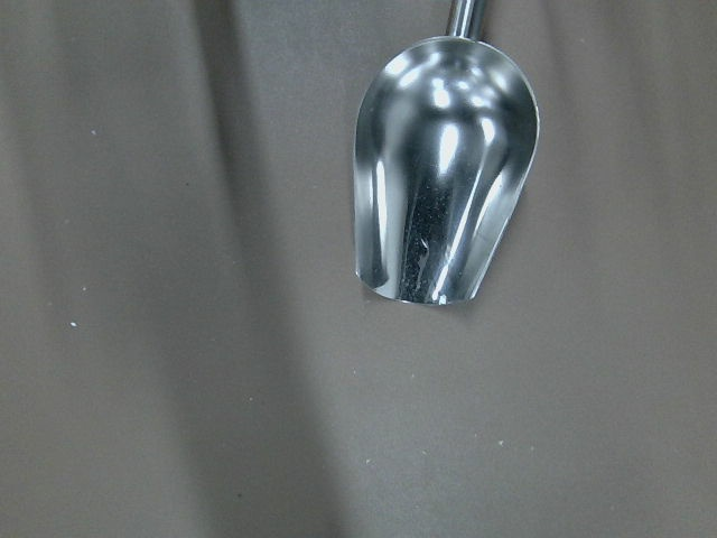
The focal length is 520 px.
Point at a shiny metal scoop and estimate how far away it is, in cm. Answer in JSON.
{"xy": [446, 129], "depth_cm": 28.3}
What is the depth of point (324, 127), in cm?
31.1
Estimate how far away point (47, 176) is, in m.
0.32
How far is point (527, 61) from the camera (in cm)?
30.7
